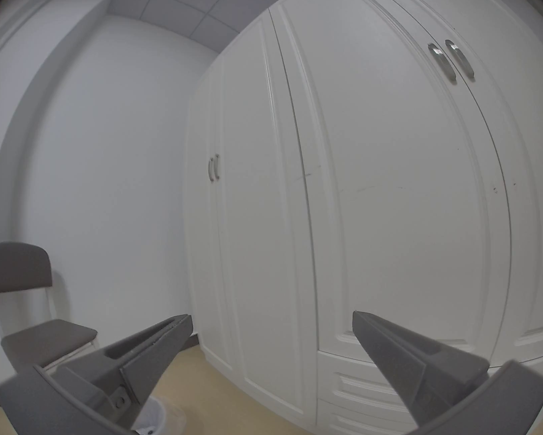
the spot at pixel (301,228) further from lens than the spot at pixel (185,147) No.
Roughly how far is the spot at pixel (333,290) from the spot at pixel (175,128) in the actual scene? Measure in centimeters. 146.6
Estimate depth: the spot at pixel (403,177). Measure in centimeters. 26.6
